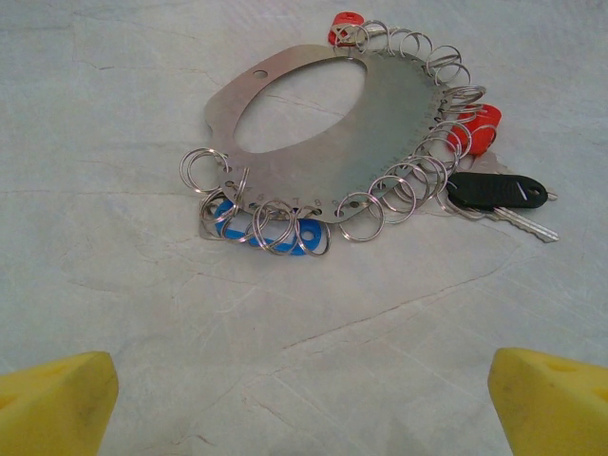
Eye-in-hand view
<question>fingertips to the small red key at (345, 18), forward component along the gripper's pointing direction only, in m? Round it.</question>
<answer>0.26 metres</answer>
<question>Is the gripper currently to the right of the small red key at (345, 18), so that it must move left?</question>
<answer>Nope</answer>
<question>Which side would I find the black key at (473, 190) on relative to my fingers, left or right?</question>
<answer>Right</answer>
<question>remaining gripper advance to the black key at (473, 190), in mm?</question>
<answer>107 millimetres</answer>
